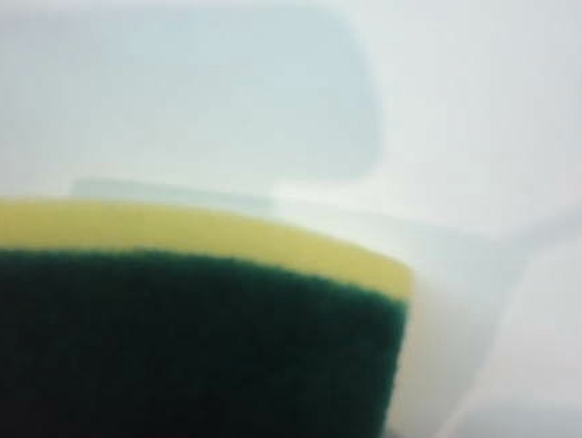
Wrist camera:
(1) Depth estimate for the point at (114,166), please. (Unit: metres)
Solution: About 0.105m.
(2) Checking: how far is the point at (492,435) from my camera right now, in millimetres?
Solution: About 91mm.
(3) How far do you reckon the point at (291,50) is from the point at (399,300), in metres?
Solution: About 0.042m.
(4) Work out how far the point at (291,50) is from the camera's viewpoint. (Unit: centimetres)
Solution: About 9.8cm.
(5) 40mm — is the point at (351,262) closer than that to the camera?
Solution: No.
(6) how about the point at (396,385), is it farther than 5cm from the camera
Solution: Yes.
